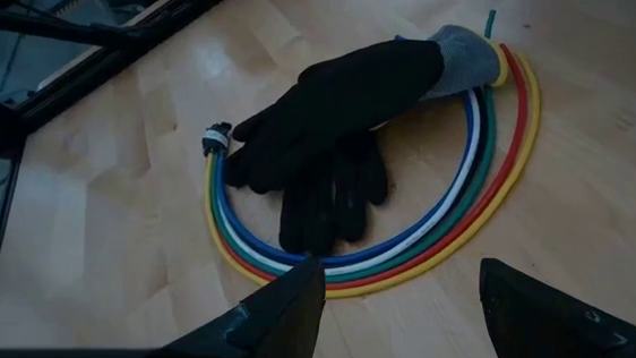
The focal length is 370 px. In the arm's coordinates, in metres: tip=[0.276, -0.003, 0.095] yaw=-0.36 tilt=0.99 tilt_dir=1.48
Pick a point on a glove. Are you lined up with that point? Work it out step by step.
Glove: pixel (323, 215)
Going straight down, the gripper lands at: (462, 344)
Error right in the image ≈ -0.081 m
Error up in the image ≈ 0.089 m
Image right, in the arm's axes = (cos(yaw), sin(yaw)) = (cos(-0.36), sin(-0.36)) = (0.936, -0.352)
Image up, in the arm's axes = (-sin(yaw), cos(yaw)) = (0.352, 0.936)
Move = error right × image right + error up × image up = -0.081 × (0.936, -0.352) + 0.089 × (0.352, 0.936) = (-0.044, 0.112) m
Goal = tip + move = (0.276, -0.003) + (-0.044, 0.112) = (0.232, 0.109) m
Distance to move = √((-0.044)² + 0.112²) = 0.120 m
Lined up (within 0.02 m)? 0.120 ≥ 0.02, so no
